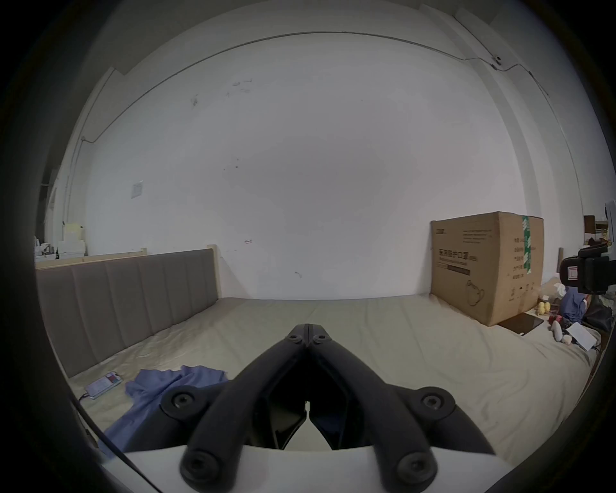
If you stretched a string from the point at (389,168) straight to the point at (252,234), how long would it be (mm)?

1027

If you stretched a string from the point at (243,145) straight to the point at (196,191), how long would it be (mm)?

508

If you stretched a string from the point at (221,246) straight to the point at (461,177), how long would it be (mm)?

1887

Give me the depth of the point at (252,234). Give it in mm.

1178

